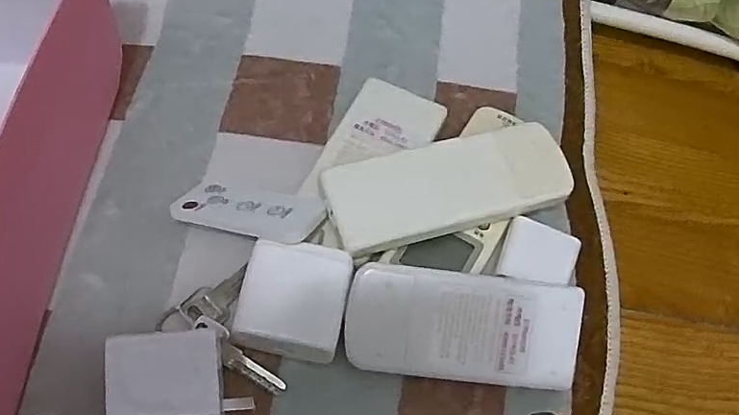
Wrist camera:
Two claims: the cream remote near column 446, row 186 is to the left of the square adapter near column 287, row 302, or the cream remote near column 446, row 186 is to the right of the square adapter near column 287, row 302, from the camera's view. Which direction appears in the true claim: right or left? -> Right.
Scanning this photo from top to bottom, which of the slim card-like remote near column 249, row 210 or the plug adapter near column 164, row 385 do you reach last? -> The plug adapter.
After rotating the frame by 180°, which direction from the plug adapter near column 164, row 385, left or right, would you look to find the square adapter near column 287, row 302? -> Left.
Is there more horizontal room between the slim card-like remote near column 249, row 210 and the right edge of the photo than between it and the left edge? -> Yes.
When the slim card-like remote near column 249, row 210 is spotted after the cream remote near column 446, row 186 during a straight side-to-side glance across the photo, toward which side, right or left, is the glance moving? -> Left.
